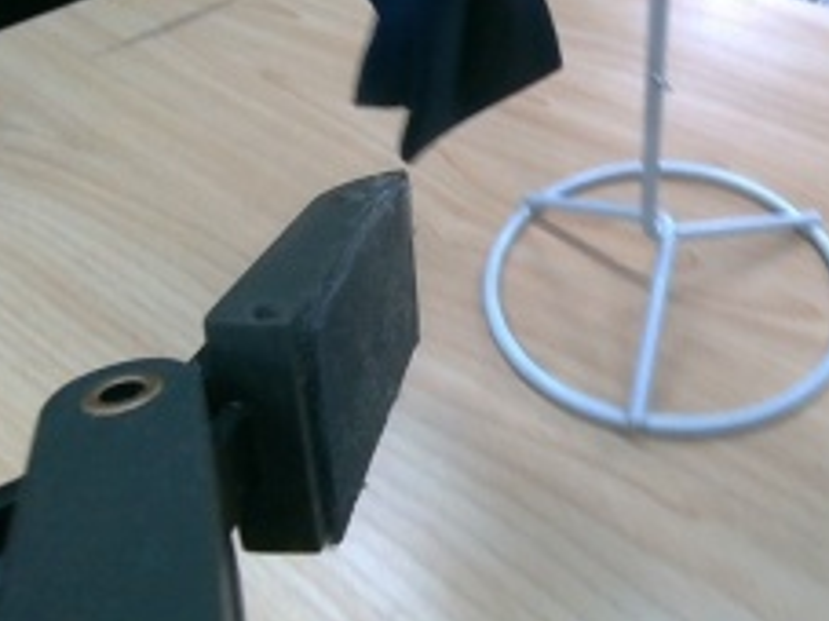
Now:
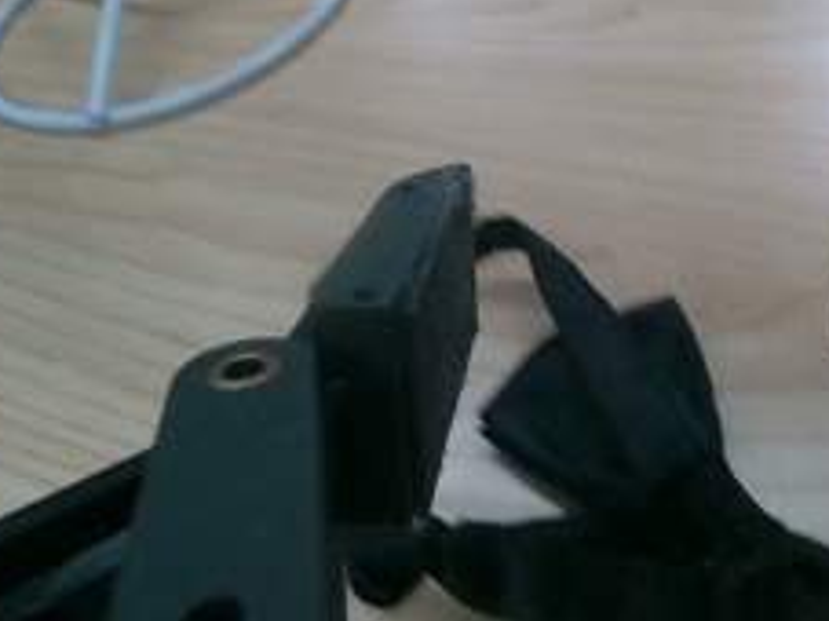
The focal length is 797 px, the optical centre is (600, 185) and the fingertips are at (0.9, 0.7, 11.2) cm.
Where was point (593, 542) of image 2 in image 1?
out of view
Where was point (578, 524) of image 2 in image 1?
out of view
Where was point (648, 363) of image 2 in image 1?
out of view
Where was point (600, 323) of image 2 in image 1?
out of view
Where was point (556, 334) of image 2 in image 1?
out of view
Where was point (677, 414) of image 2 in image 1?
out of view
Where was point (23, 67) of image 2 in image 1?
[531, 313]
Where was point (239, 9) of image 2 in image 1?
[737, 313]
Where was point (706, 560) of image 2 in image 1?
out of view
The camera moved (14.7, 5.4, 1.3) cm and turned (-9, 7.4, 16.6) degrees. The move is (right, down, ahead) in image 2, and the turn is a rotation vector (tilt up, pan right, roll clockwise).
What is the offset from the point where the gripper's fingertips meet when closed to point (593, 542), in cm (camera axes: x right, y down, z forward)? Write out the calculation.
Match in image 1: out of view, so can't triangulate
Estimated depth ≈ 13.5 cm
Right of the camera = (x - centre x) * depth / focal length = (593 - 600) * 13.5 / 797 = -0.1 cm
Down from the camera = (y - centre y) * depth / focal length = (542 - 185) * 13.5 / 797 = 6.0 cm
Offset = (right, down, depth) - fingertips = (-0.1, 6.0, 13.5) - (0.9, 0.7, 11.2) = (-1.0, 5.3, 2.3) cm
Would the fingertips close on that exact spot? no
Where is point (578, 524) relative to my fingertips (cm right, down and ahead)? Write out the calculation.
Match in image 1: out of view, so can't triangulate
Estimated depth ≈ 13.9 cm
Right of the camera = (x - centre x) * depth / focal length = (578 - 600) * 13.9 / 797 = -0.4 cm
Down from the camera = (y - centre y) * depth / focal length = (524 - 185) * 13.9 / 797 = 5.9 cm
Offset = (right, down, depth) - fingertips = (-0.4, 5.9, 13.9) - (0.9, 0.7, 11.2) = (-1.3, 5.2, 2.7) cm
Would the fingertips close on that exact spot? no
